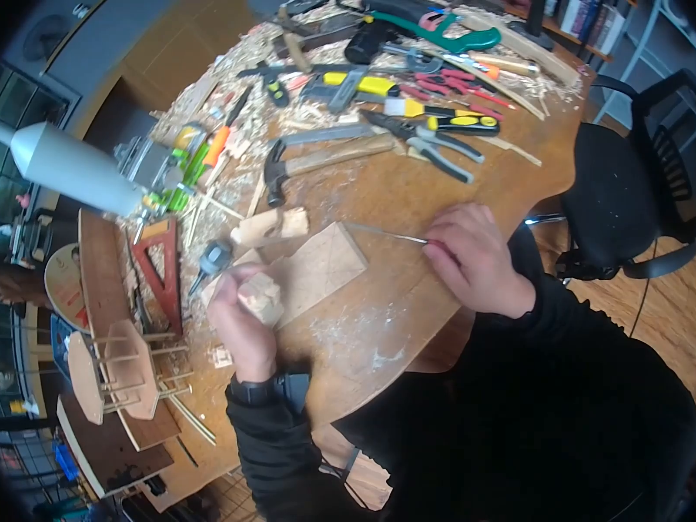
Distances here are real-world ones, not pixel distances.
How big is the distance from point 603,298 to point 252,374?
52.20 inches

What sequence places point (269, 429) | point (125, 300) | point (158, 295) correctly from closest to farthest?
point (269, 429) < point (158, 295) < point (125, 300)

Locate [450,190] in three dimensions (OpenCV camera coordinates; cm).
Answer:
(13.4, -9.3, 32.4)

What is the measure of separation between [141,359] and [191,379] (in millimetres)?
115

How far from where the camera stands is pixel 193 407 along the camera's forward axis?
353 millimetres

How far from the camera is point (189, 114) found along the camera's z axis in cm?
44.0

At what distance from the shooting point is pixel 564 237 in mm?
890

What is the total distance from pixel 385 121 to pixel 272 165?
17.6 cm

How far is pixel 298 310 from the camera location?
1.083 ft

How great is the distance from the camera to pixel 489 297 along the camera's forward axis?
0.821 ft

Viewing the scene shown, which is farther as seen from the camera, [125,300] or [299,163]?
[125,300]

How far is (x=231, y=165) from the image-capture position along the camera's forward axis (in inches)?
16.07

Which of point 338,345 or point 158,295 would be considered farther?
point 158,295

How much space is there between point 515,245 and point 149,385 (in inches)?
23.74

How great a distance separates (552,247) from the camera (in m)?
0.884

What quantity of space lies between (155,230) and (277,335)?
304mm

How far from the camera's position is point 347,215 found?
13.63 inches

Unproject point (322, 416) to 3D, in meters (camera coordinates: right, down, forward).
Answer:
(-0.035, 0.206, 0.310)

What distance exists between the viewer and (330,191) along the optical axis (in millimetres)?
358

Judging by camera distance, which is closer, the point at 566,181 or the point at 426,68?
the point at 566,181

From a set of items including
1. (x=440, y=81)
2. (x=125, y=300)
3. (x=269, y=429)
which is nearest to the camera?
(x=269, y=429)

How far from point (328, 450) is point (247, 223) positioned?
112.1 cm

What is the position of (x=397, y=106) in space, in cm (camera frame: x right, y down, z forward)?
(7.1, -22.7, 34.2)
